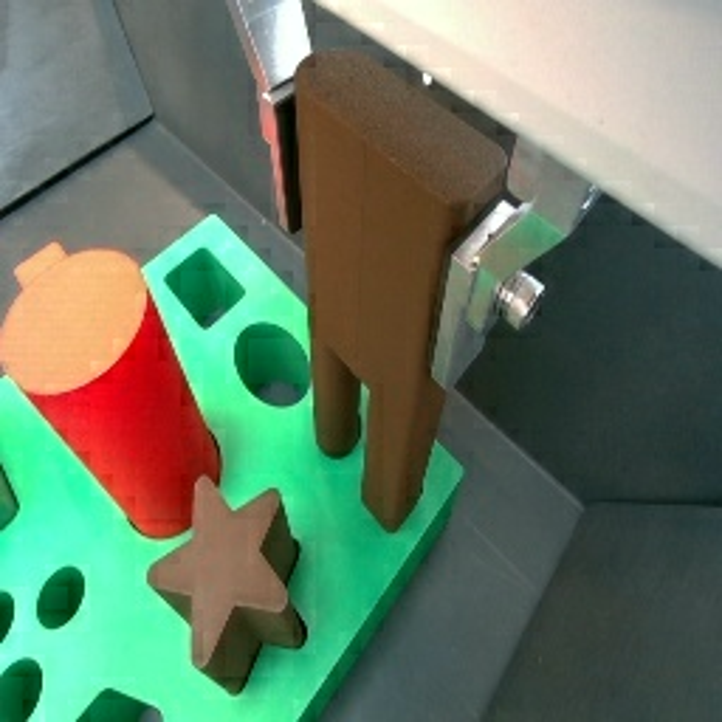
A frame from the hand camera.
Question: Depth to the point at [26, 40], please. [centimetres] Round it.
Answer: It's 42 cm away.

Question: I need to know which is nearer the camera, the point at [162, 393] or the point at [582, 635].
Answer: The point at [162, 393], it seems.

Question: please estimate depth for the point at [579, 404]
[centimetres] Round it.
Answer: 26 cm, roughly.

